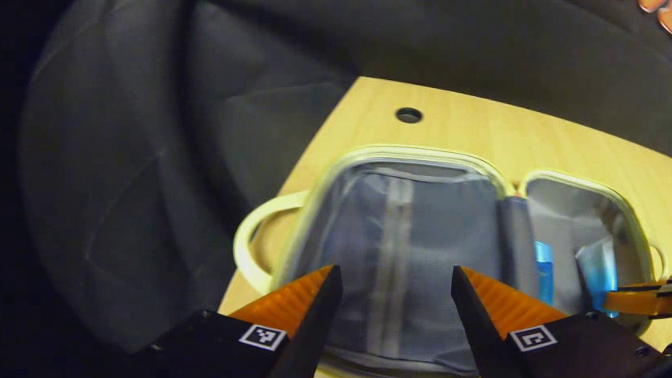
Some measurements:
<question>What margin of depth does the suitcase at pixel (407, 151) have over point (291, 338)? Reply in plain English.</question>
<answer>by 238 millimetres</answer>
<question>How far back from the lens is point (305, 1)? Reply in plain English.</question>
<answer>It's roughly 429 millimetres from the lens.</answer>
<question>What's the depth of point (288, 208) in this frame? Reply in plain English.</question>
<answer>Looks like 362 millimetres.</answer>
<question>Between the suitcase at pixel (407, 151) and point (291, 338), what's the distance? Reply in plain English.</question>
<answer>They're about 289 millimetres apart.</answer>
